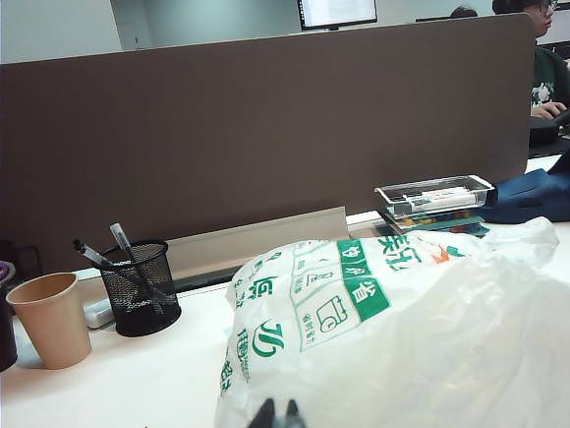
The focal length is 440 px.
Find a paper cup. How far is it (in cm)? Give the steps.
Location: (52, 317)
Edge pixels: (38, 278), (68, 366)
Apparent span = √((68 − 38)² + (366 − 278)²) = 93 px
True span ≈ 11.0 cm
Depth = focal length × true span ÷ apparent span = 440 × 11.0 ÷ 93 = 52.0 cm
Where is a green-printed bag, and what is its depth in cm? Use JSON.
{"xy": [423, 344], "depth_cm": 27.1}
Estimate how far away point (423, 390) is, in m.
0.272
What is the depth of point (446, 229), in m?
0.695
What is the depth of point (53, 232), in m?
0.704
